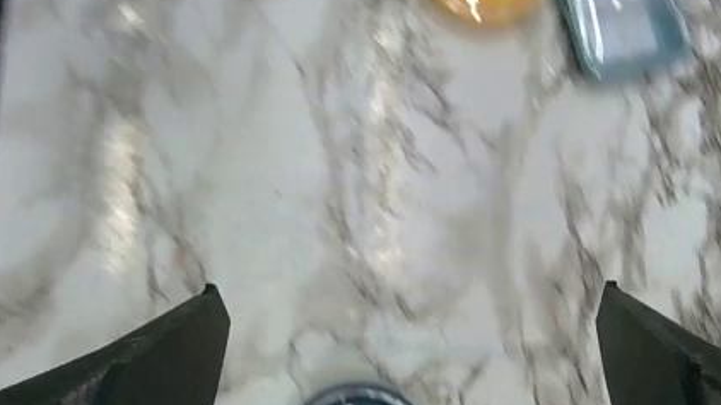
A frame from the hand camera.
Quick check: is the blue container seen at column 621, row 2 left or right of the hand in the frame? right
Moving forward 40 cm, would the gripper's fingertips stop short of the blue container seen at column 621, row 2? Nope
